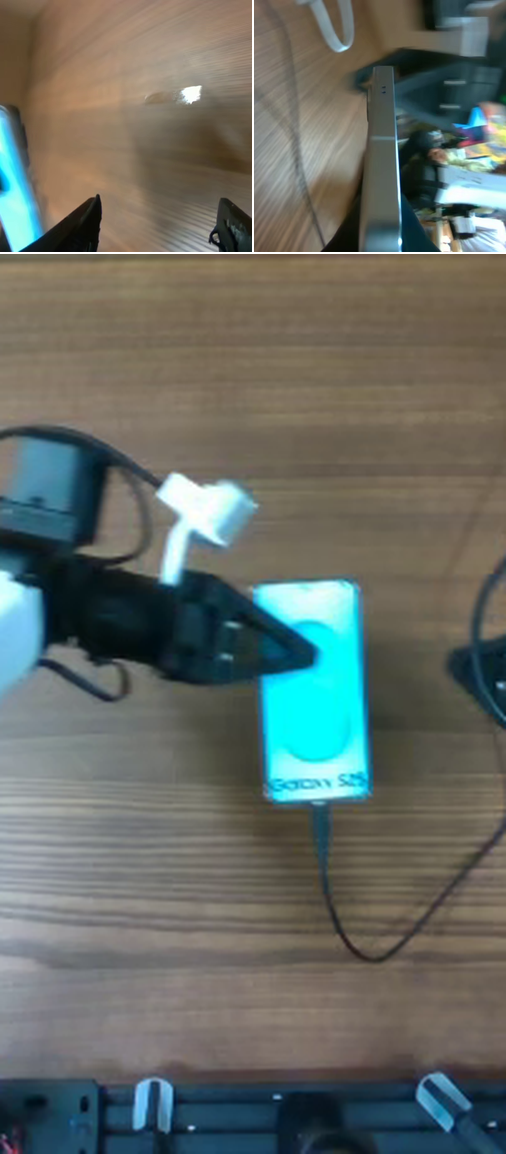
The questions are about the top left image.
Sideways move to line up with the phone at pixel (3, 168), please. Left by 9.5 cm.
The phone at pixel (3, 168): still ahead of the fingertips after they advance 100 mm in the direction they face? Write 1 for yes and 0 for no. 0
